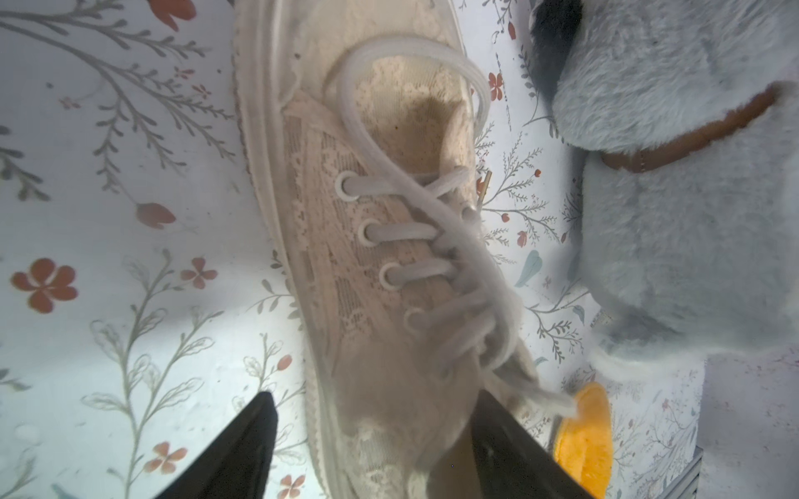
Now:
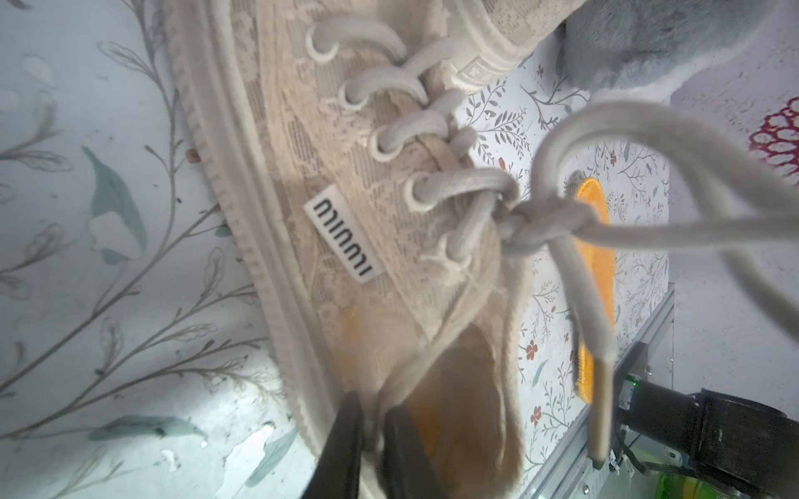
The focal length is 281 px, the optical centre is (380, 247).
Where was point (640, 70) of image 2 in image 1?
[641, 351]
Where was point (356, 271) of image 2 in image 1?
moved
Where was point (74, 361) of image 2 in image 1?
out of view
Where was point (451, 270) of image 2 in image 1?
moved
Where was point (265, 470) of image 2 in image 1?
out of view
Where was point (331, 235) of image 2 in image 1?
moved
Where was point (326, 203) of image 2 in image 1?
moved
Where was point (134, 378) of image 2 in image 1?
out of view
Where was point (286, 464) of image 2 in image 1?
out of view
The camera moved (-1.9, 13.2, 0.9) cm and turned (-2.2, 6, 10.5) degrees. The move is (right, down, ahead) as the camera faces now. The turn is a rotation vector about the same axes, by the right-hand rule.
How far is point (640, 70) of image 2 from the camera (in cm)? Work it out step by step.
In image 1: (641, 351)
Lens distortion: small, but non-square pixels can throw off triangulation
Depth by eye ≈ 18.5 cm
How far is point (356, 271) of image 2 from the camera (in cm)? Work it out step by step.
In image 1: it moved, so can't triangulate
Depth by eye ≈ 8.9 cm
